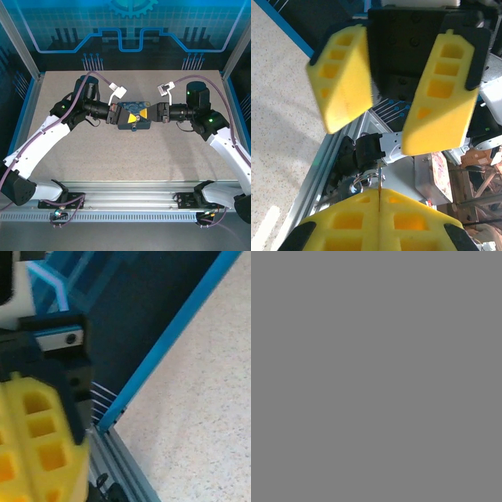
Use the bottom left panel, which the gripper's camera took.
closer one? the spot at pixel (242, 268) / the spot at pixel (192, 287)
spot at pixel (242, 268)
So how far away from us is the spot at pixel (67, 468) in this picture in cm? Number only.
12.1
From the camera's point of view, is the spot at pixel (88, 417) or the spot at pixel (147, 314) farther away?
spot at pixel (147, 314)
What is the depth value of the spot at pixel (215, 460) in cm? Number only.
52.1
